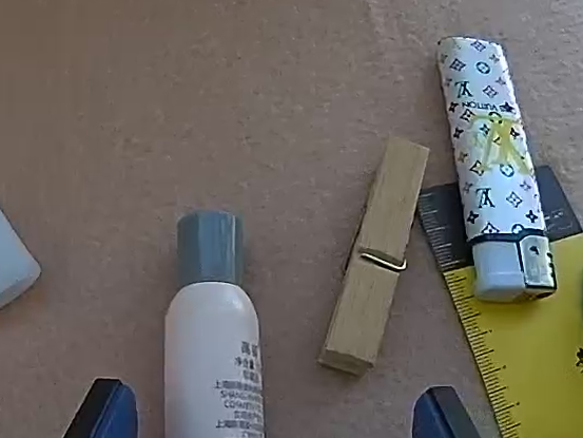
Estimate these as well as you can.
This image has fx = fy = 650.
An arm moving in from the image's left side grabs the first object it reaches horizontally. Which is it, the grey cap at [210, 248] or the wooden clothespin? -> the grey cap
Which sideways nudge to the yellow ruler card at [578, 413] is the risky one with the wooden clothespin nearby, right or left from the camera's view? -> left
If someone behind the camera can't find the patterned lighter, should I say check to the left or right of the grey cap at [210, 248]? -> right
